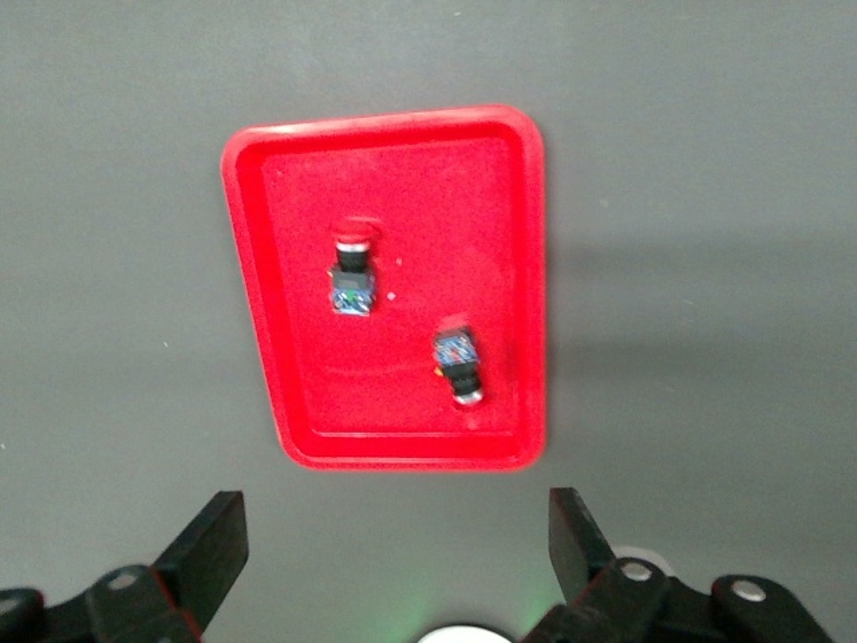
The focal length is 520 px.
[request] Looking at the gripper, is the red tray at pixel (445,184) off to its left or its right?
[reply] right
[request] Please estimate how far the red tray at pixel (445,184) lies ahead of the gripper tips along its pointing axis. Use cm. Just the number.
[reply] 29.4
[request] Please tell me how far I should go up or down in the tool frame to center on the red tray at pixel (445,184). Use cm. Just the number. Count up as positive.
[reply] 15.9
